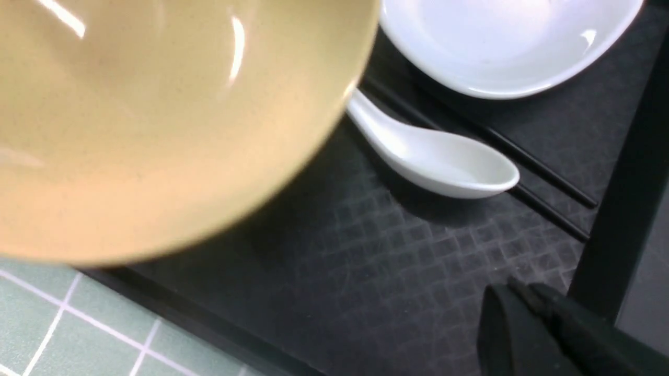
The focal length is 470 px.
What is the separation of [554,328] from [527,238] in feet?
0.53

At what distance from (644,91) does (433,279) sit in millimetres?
158

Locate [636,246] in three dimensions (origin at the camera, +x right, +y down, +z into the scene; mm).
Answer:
(131, 23, 215)

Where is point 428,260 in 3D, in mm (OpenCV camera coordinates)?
(43, 33, 242)

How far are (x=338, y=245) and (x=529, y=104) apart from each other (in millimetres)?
131

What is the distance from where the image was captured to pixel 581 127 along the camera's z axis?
10.17 inches

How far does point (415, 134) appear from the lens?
0.810ft

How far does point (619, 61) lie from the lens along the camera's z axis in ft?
0.88

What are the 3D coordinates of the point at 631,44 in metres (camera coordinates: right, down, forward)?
(0.164, -0.087, 0.271)

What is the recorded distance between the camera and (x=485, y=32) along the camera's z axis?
0.28m

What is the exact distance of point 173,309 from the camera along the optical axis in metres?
0.23

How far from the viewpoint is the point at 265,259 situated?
0.25 metres

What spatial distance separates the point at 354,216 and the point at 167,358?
11.7 centimetres

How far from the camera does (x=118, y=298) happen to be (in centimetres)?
24.5

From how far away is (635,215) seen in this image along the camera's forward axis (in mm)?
224

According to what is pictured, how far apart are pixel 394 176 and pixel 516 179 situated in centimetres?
6.2

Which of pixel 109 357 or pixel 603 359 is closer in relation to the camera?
pixel 603 359

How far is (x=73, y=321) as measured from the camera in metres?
0.24

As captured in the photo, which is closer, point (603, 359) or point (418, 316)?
point (603, 359)

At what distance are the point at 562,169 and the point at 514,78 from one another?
0.06 metres
